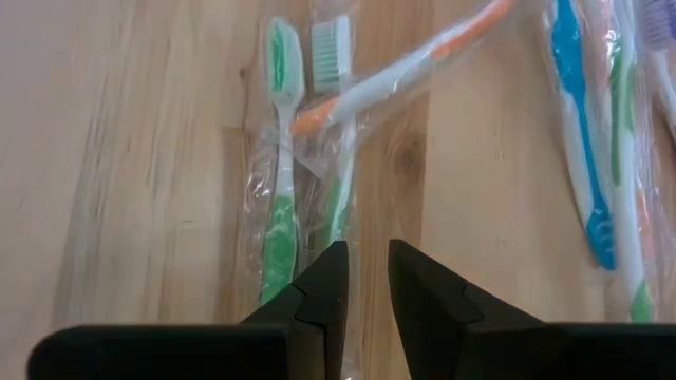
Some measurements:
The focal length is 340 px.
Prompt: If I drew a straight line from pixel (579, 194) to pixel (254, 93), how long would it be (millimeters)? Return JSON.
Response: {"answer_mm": 145}

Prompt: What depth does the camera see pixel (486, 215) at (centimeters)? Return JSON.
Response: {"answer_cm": 14.5}

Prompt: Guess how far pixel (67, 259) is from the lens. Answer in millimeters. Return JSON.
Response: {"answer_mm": 117}

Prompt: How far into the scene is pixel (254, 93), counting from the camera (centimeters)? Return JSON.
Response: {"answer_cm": 13.6}

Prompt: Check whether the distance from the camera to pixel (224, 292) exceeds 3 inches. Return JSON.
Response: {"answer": true}

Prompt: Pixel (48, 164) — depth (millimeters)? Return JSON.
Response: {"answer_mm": 120}

